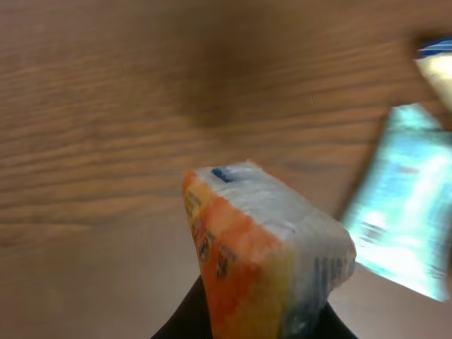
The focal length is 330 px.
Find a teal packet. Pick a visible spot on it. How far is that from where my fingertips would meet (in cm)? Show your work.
Where the fingertips would meet: pixel (244, 274), depth ≈ 9.5 cm
Teal packet: pixel (424, 183), depth ≈ 23.0 cm
Ahead = object depth − fingertip depth = 23.0 − 9.5 = 13.5 cm
Right of the fingertips ≈ 12.7 cm
Down from the fingertips ≈ -1.7 cm
Straight-line distance = √(ahead² + right² + down²) = √(13.5² + 12.7² + (-1.7)²) = 18.6 cm
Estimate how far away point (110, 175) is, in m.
0.264
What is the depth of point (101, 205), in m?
0.262
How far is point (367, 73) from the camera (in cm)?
27.1
